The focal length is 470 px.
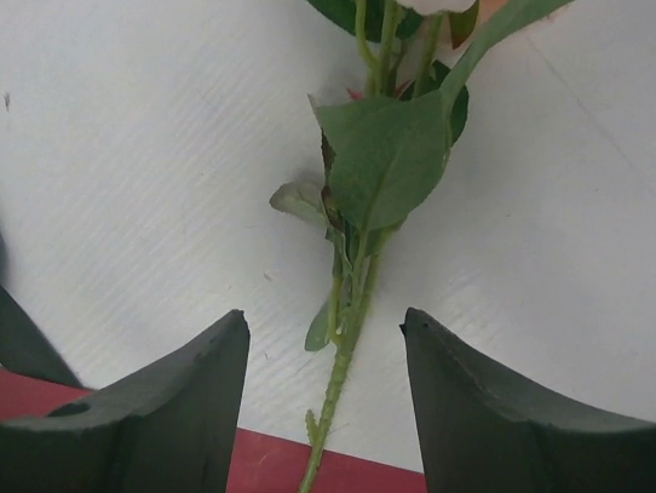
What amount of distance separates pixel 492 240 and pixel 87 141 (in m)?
0.177

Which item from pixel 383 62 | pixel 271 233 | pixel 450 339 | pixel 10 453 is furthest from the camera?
pixel 271 233

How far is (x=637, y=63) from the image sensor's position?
0.179 metres

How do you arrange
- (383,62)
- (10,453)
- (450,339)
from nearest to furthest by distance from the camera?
1. (10,453)
2. (450,339)
3. (383,62)

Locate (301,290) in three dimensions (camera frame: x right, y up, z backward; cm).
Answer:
(-1.1, -1.9, -20.5)

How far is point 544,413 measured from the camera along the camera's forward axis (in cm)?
6.9

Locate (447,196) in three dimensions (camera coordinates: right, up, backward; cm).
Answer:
(4.9, 2.0, -19.3)

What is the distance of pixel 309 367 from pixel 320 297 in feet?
0.109

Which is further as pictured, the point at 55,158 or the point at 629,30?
the point at 55,158

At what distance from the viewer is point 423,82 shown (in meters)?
0.178

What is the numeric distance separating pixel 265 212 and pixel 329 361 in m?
0.071

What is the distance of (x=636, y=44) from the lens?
17.8 cm

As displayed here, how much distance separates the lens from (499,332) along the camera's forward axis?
20.0 centimetres

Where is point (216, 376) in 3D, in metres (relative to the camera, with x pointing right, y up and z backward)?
(-0.025, -0.029, -0.104)

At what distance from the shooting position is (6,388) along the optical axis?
22.7 centimetres

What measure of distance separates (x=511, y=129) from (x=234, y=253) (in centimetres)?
12.5

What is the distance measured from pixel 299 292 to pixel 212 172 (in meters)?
0.063

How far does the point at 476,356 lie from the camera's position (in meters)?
0.101

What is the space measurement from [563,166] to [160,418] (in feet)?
0.578

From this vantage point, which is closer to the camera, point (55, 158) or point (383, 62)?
point (383, 62)

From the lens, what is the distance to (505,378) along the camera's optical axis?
0.291 ft

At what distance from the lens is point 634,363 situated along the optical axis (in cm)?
19.6

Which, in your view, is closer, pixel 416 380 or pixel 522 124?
pixel 416 380
